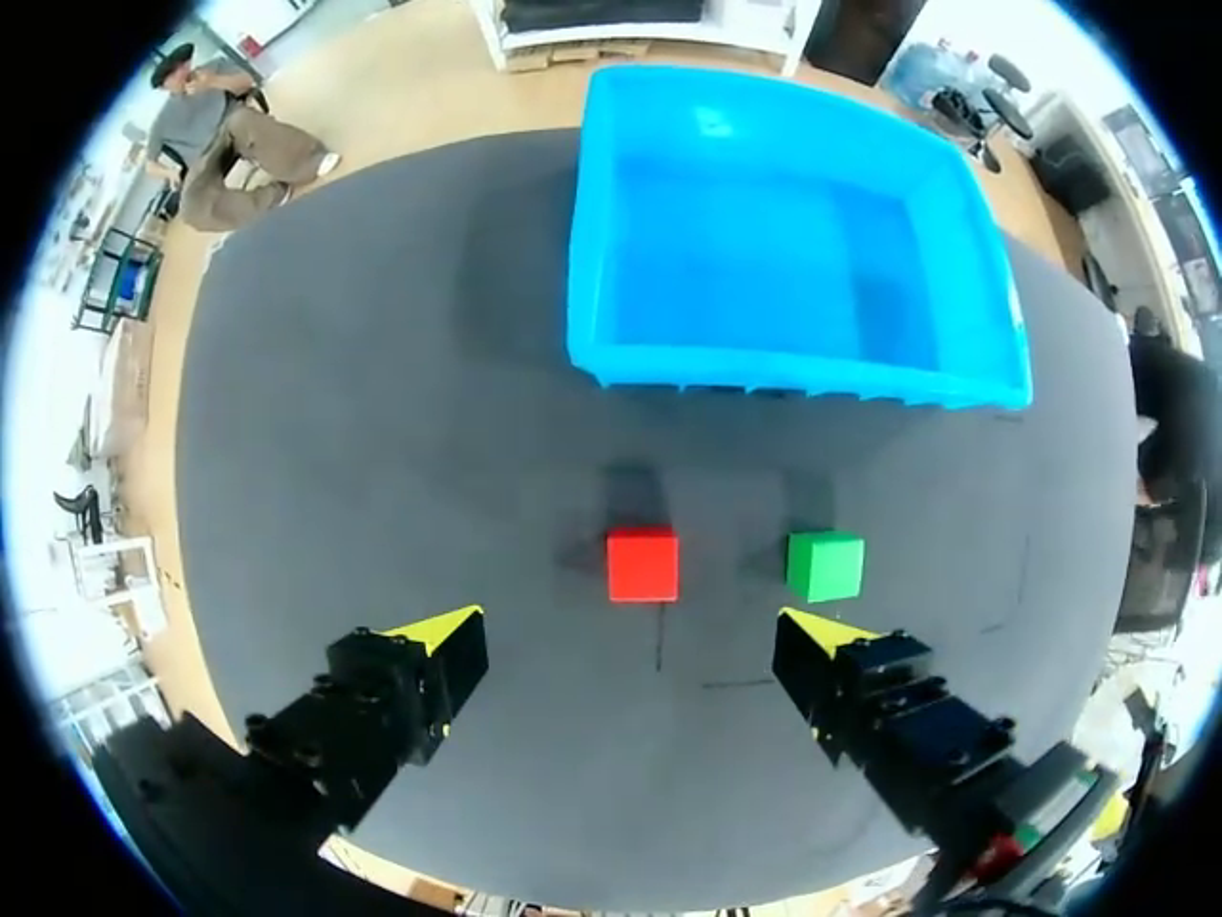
[request] Depth check: which is nearer the camera, the box or the red cube seen at (644, 562)?
[reply] The closer one is the box.
[request] what depth is the green cube seen at (825, 566) at
[reply] Maybe 16.8 cm.
[request] Edge to edge, how wide is the red cube seen at (644, 562)?
[reply] Probably around 3.1 cm.
